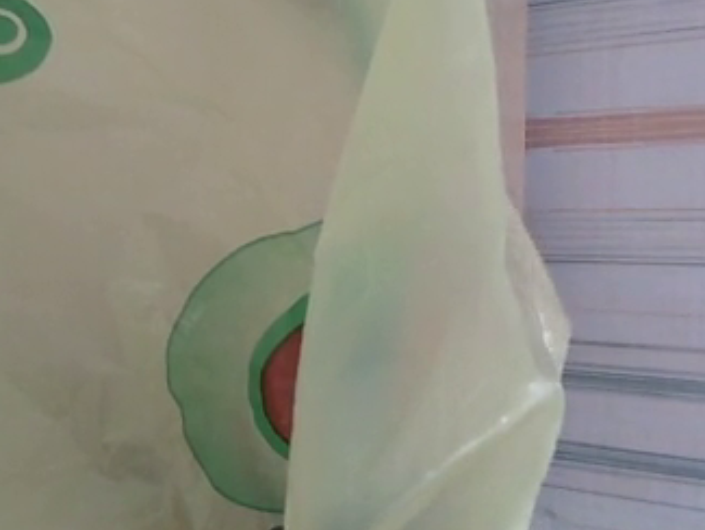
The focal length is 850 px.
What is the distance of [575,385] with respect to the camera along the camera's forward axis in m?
0.79

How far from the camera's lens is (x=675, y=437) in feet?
2.47

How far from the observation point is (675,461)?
0.75 meters

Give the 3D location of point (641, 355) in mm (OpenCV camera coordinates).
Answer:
(254, 80, 763)

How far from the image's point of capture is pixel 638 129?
29.74 inches

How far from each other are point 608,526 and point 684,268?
244 millimetres

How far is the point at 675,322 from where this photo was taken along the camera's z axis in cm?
74.8

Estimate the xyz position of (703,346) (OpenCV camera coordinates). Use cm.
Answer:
(29.8, 7.0, 73.8)

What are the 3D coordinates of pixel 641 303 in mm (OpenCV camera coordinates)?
(253, 34, 761)

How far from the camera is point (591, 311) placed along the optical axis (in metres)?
0.78

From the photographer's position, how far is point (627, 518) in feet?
2.54

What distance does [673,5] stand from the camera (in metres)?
0.74

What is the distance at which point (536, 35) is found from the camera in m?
0.79
